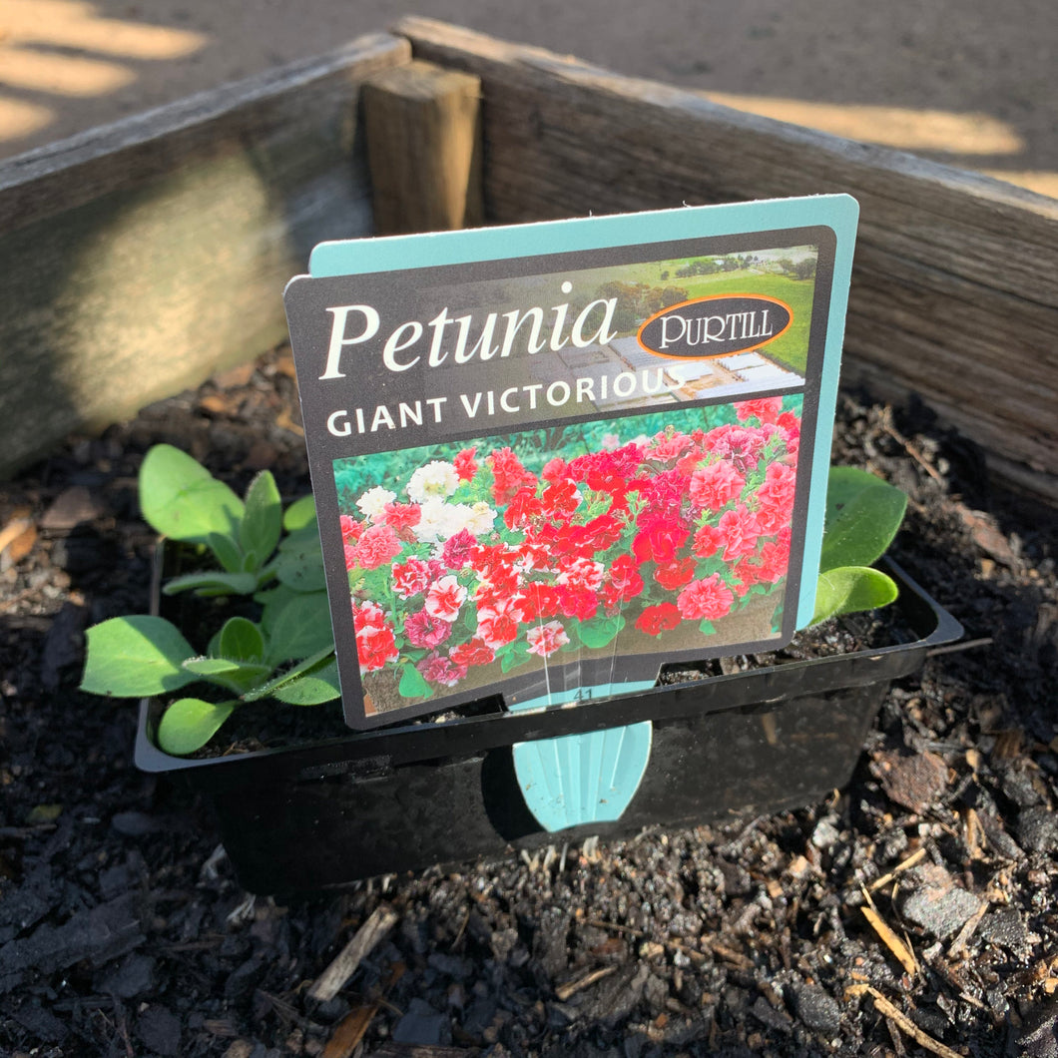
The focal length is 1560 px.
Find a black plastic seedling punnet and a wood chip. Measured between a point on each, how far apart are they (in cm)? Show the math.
Black plastic seedling punnet: pixel (478, 780), depth ≈ 26.7 cm
Wood chip: pixel (353, 953), depth ≈ 27.4 cm
Offset in the image plane ≈ 3.9 cm
Depth offset = 27.4 − 26.7 = 0.7 cm
Total distance = √(offset in the image plane² + depth offset²) = √(3.9² + 0.7²) = 4.0 cm
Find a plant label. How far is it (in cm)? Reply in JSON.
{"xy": [569, 445], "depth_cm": 23.6}
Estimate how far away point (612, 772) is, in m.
0.27
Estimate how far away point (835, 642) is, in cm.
27.2
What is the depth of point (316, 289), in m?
0.21
